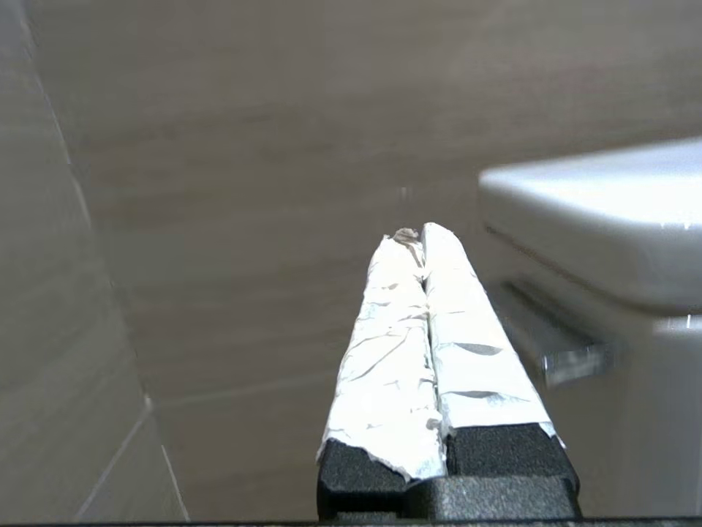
Pixel [20, 457] closer than pixel [183, 339]?
yes
What depth would a depth sensor at the camera report for pixel [259, 80]? Reply in plain English.
Its depth is about 0.349 m.
Tell me the distance from the camera to pixel [41, 356]. Reply in plain English.
Somewhere near 0.288 m.
Tell me if pixel [485, 188] is beyond 0.11 m from the camera.
yes
What's the range from the camera to pixel [447, 100]? Reply in plain English.
It's roughly 0.359 m from the lens.
Where along the depth axis is pixel [55, 148], counting from the camera? Reply in plain English.
0.344 m.
